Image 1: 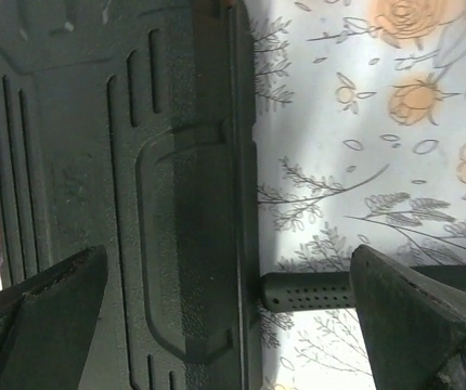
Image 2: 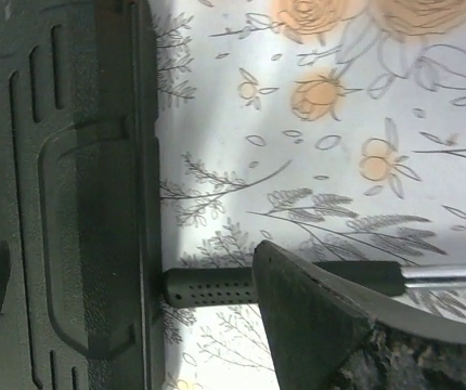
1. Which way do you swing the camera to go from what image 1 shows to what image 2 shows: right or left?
right
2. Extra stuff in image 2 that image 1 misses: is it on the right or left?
right
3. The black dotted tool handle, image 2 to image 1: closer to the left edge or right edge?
right edge
